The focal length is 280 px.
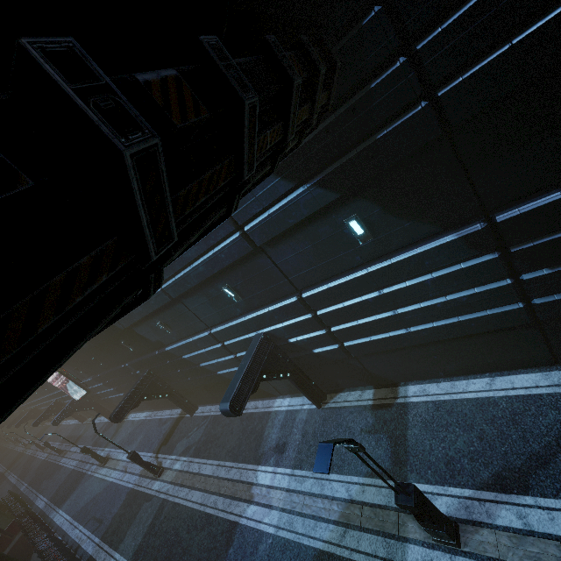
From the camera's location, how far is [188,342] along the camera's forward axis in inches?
607

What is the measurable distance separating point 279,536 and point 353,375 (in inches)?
260

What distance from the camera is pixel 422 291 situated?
844 cm

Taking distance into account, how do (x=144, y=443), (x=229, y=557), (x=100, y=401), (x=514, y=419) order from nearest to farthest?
(x=514, y=419) < (x=229, y=557) < (x=144, y=443) < (x=100, y=401)

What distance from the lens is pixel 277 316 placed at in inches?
451

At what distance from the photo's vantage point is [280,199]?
8312 millimetres

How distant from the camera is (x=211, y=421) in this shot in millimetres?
19047

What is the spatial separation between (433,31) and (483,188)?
334 cm

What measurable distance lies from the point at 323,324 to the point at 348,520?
21.4 ft

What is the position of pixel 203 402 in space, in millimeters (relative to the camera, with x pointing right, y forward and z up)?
(-5781, 21141, -9216)

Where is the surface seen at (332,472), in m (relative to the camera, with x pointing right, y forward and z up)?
(2.04, 10.95, -7.51)

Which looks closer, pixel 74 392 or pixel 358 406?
pixel 358 406

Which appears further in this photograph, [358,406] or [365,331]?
[358,406]

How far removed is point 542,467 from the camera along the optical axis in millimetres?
7387

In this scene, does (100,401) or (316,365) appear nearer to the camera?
(316,365)

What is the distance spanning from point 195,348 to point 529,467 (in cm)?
1408

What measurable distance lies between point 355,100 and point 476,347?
8.54m

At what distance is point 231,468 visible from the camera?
14.6 m

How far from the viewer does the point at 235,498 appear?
1309 cm

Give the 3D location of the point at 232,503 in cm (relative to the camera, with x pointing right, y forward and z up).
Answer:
(-221, 1295, -1030)

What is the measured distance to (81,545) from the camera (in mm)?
18156

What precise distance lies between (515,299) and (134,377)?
24053mm

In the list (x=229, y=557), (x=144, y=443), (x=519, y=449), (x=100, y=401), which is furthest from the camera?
(x=100, y=401)
